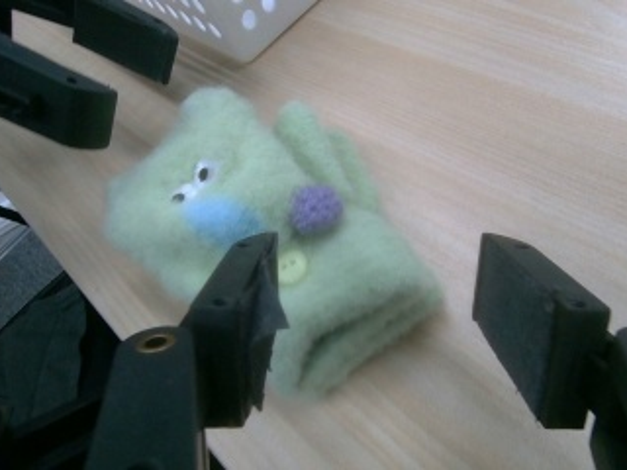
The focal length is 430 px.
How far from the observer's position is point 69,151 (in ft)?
0.859

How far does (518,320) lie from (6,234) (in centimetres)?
138.7

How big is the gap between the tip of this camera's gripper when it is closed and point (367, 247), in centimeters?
1.5

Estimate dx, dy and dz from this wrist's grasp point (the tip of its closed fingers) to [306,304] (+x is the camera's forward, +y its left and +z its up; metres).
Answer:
(0.012, 0.017, -0.014)

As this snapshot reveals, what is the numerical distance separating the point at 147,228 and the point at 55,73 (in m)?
0.054

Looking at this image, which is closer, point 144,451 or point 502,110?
point 144,451

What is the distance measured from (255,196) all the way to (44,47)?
307 millimetres

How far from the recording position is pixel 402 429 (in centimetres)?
13.2

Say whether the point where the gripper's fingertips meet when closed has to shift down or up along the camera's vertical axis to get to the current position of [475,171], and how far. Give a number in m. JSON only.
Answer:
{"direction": "up", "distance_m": 0.032}

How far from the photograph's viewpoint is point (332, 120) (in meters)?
0.205

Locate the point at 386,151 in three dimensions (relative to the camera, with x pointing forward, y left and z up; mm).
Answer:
(186, -33, 37)

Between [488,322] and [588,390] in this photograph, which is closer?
[588,390]

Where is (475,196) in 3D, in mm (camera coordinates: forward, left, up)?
(162, -63, 15)

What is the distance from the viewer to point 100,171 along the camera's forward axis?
0.797ft

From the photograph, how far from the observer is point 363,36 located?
22.7cm

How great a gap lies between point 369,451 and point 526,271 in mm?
85

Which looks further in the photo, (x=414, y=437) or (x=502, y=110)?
(x=502, y=110)

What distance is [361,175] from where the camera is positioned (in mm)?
177

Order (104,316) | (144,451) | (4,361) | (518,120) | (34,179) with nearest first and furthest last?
(144,451) < (518,120) < (104,316) < (34,179) < (4,361)

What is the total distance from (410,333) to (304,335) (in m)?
0.042

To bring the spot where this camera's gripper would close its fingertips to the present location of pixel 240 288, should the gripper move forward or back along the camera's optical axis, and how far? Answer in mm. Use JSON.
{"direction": "back", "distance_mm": 37}

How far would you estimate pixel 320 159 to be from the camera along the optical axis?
15.2 cm

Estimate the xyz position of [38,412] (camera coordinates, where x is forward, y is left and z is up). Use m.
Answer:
(0.270, 0.168, -0.109)

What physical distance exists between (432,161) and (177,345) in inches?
5.48

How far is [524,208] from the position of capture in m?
0.153

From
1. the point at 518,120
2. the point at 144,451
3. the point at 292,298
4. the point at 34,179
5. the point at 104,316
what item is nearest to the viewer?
the point at 144,451

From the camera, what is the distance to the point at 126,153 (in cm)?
24.3
